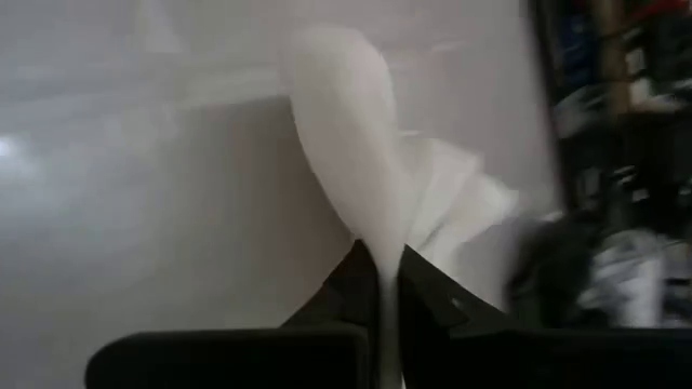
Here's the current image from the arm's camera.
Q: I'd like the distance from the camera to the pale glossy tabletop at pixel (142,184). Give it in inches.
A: 4.8 in
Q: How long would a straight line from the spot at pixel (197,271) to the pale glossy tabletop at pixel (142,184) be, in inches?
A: 1.5 in
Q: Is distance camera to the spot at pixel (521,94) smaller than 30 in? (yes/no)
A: yes
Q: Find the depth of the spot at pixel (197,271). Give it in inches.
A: 5.3 in
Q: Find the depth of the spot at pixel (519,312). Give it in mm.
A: 351 mm
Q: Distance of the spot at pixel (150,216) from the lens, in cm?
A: 12.3 cm
